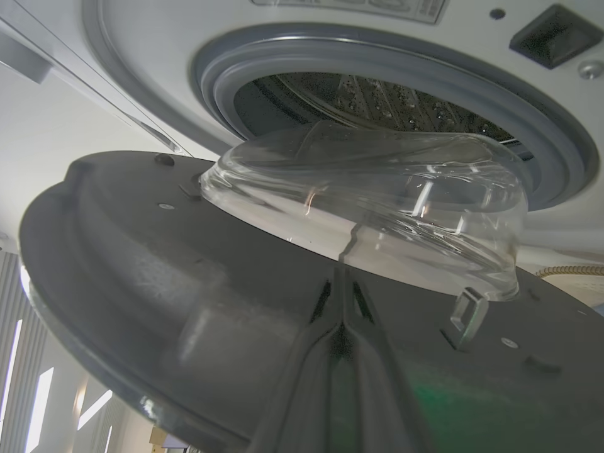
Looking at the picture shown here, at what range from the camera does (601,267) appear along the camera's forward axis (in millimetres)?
351

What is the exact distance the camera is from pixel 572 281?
407 millimetres

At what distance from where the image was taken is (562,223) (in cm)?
27.4

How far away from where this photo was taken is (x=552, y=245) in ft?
1.164
